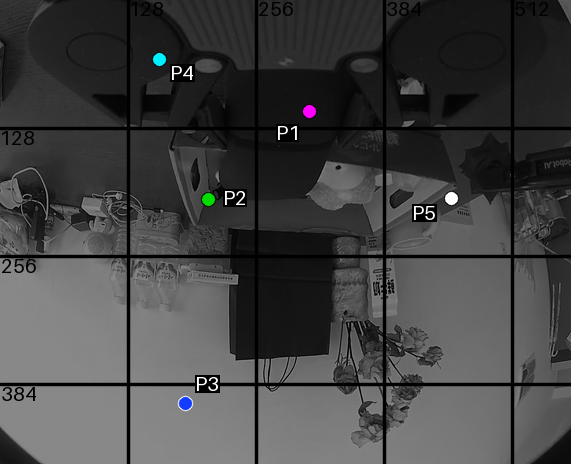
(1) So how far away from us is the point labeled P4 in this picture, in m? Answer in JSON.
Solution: {"estimate_m": 0.050}
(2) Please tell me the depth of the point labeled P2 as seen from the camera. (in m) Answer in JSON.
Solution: {"estimate_m": 0.443}
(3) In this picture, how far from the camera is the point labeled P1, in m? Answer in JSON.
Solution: {"estimate_m": 0.113}
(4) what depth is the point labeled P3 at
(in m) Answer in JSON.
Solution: {"estimate_m": 0.520}
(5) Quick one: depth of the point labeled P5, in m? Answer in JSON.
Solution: {"estimate_m": 0.495}
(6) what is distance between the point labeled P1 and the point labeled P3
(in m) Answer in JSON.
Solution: {"estimate_m": 0.748}
